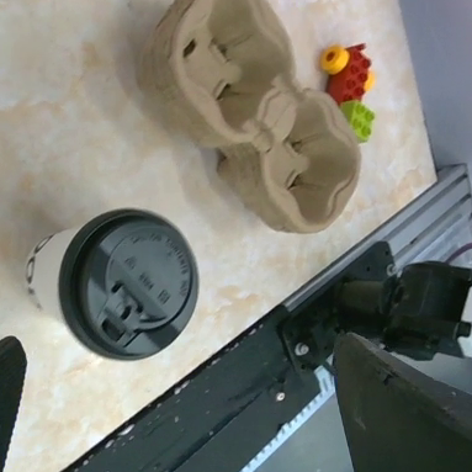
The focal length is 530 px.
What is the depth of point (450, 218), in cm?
72.6
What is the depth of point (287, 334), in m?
0.541
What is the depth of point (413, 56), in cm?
70.7
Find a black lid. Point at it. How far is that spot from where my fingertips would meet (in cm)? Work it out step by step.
Where the fingertips would meet: at (178, 348), depth ≈ 14.9 cm
Black lid: at (128, 287), depth ≈ 30.4 cm
Ahead = object depth - fingertip depth = 30.4 - 14.9 = 15.5 cm
Right of the fingertips ≈ -2.8 cm
Down from the fingertips ≈ -1.4 cm
Total distance = √(ahead² + right² + down²) = √(15.5² + (-2.8)² + (-1.4)²) = 15.8 cm
